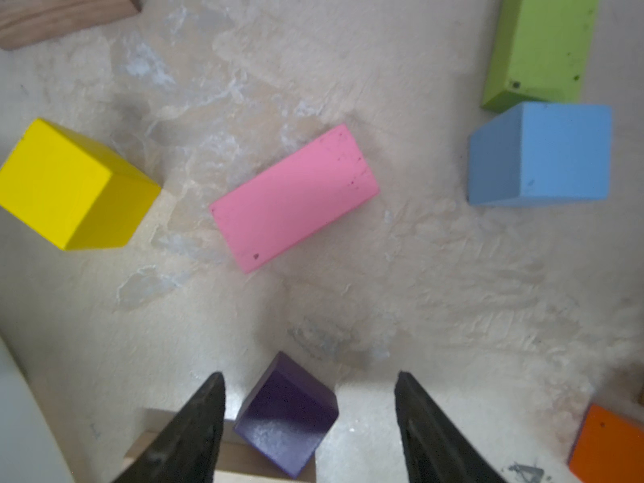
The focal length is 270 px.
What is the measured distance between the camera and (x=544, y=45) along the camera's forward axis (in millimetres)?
109

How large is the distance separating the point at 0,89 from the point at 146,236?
8.7cm

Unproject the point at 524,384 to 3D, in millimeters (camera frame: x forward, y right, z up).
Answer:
(126, 90, -60)

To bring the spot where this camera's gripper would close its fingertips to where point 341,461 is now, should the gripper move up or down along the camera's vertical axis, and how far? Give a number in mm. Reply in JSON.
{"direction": "down", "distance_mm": 41}

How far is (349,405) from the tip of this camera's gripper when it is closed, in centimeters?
3.5

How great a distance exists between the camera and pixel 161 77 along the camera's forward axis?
115 millimetres

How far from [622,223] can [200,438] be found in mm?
187

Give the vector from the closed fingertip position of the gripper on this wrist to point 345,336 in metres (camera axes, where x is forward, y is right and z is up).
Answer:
(0.026, 0.013, 0.011)

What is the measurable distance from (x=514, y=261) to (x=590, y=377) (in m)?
0.06

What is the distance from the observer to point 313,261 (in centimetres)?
12.0

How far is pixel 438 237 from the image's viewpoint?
0.404 feet

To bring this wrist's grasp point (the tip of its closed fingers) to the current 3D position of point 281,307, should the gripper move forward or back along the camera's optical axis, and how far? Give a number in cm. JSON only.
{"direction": "forward", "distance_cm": 2.4}

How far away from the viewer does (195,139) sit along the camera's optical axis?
11.7cm

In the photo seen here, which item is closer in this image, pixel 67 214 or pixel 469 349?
pixel 67 214

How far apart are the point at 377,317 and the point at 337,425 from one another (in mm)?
48

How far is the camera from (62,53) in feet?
0.37

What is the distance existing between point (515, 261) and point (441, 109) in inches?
2.81

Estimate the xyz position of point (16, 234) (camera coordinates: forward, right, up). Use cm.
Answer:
(11.3, -13.3, 0.3)

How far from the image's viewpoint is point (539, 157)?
0.308ft

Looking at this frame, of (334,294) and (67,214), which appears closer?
(67,214)

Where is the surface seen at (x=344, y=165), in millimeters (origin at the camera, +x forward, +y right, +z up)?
(105, 8, 27)

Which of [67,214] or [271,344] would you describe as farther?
[271,344]

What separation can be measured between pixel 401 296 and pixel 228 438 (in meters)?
0.10

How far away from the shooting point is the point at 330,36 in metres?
0.12

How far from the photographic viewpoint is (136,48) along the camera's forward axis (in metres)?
0.12
